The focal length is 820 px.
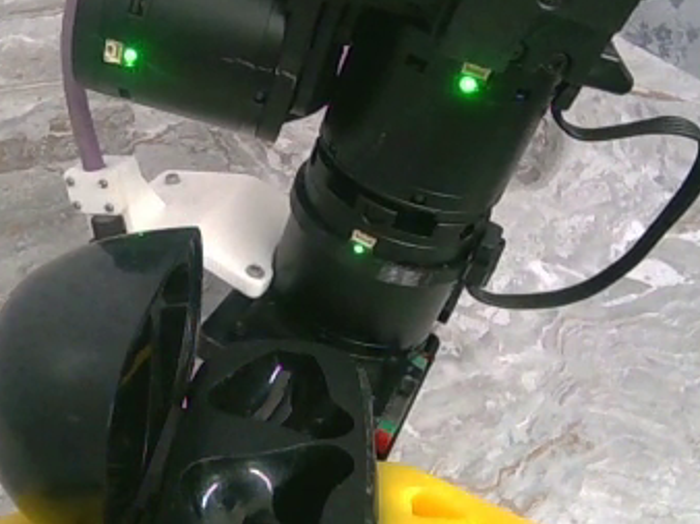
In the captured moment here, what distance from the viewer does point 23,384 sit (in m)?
0.062

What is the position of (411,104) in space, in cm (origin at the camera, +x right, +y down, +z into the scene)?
(1.5, -4.0, 21.0)

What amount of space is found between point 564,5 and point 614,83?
0.055 metres

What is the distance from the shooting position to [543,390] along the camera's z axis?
0.402m

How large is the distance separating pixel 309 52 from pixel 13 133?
276mm

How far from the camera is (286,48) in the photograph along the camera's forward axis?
0.657ft

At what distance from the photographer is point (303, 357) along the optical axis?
9.2 cm

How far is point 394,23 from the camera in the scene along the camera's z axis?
0.670 feet

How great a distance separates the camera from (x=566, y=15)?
16.9cm

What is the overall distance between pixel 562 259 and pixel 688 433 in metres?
0.109

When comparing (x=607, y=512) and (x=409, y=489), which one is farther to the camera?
(x=607, y=512)

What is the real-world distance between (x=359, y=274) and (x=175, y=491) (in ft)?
0.559

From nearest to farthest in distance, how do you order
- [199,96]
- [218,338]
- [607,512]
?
[199,96]
[218,338]
[607,512]

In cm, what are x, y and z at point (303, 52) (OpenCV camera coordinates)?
(-1.2, -5.3, 20.2)

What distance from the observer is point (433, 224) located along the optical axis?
0.234 m

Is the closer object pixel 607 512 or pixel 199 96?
pixel 199 96

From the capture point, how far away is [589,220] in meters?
0.494

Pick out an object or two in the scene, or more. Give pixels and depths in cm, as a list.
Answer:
- open charging case (255, 493): 7.6 cm
